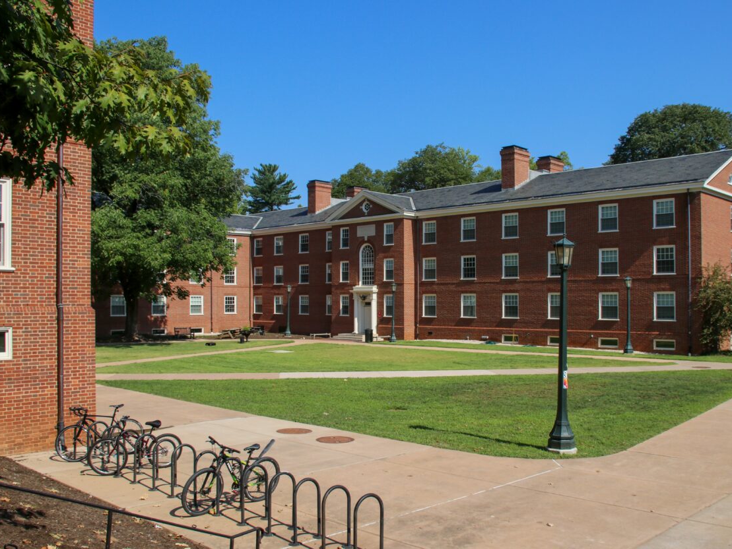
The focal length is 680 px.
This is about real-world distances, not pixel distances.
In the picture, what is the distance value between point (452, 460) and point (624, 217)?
28.9 meters

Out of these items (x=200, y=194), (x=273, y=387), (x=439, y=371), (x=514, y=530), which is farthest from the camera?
(x=200, y=194)

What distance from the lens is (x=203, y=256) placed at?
3623cm

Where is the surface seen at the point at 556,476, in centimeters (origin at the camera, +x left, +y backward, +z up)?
(-271, -967, -288)

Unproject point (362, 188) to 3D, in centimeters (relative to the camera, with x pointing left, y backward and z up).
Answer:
(30, -5340, 672)

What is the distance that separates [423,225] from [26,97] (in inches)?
1586

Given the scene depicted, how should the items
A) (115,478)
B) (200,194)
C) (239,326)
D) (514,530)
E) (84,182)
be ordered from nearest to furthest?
(514,530) → (115,478) → (84,182) → (200,194) → (239,326)

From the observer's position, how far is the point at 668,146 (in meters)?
57.6

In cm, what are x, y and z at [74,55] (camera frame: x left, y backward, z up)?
(294, -700, 222)

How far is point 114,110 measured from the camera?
275 inches

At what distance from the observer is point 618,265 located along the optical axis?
36.3 metres

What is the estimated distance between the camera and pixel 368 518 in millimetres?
7986

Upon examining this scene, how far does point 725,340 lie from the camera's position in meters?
33.5

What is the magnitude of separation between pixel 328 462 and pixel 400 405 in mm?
6116

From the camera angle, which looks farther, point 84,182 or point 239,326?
point 239,326

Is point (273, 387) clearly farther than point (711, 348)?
No

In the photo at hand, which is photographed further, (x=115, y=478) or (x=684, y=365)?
(x=684, y=365)

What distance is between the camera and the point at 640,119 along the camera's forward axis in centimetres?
6120

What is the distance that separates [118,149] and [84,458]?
564 centimetres

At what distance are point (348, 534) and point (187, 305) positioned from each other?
49.2 meters

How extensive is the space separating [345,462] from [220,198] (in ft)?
105

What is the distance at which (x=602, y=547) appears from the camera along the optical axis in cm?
691

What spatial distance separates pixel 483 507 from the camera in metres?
8.27
